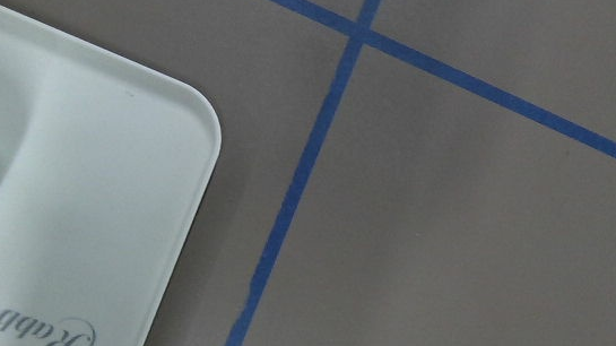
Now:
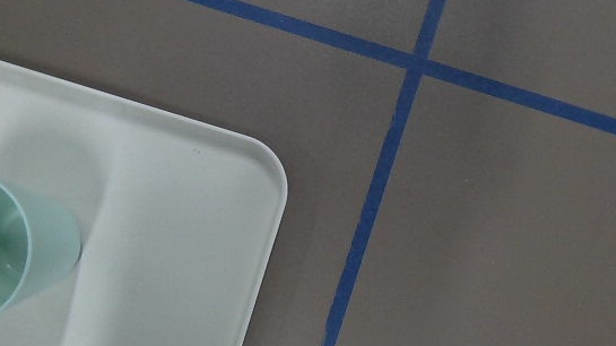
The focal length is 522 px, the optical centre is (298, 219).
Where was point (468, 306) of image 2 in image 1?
[389, 274]
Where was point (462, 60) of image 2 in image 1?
[404, 33]
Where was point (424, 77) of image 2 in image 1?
[366, 47]
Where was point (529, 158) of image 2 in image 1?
[458, 136]
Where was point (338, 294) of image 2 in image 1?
[264, 253]
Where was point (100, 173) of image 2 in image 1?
[23, 108]
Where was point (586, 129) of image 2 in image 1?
[513, 113]
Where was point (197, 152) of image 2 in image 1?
[130, 96]
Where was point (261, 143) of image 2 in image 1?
[198, 92]
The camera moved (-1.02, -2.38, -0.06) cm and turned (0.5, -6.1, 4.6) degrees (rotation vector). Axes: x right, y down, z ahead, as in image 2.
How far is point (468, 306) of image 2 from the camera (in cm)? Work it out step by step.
Match in image 1: (389, 274)
Lens distortion: small
With the camera's turn undone = (389, 274) rotated by (-0.5, 6.1, -4.6) degrees = (452, 270)
Shift in y = 270 − 306 = -36 px
Pixels from centre = 270 − 219 = 51 px
Depth = (focal length × move down − pixels from centre × move ahead) ÷ shift = (522 × (-2.38) − 51 × (-0.06)) ÷ (-36) = (-1242.36 − (-3.06)) ÷ (-36) = -1239.3 ÷ (-36) = 34.4 cm
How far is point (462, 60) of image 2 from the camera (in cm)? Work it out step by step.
Match in image 1: (404, 33)
Lens distortion: small
With the camera's turn undone = (404, 33) rotated by (-0.5, 6.1, -4.6) degrees = (447, 23)
Shift in y = 23 − 60 = -37 px
Pixels from centre = 23 − 219 = -196 px
Depth = (focal length × move down − pixels from centre × move ahead) ÷ shift = (522 × (-2.38) − (-196) × (-0.06)) ÷ (-37) = (-1242.36 − 11.76) ÷ (-37) = -1254.12 ÷ (-37) = 33.9 cm
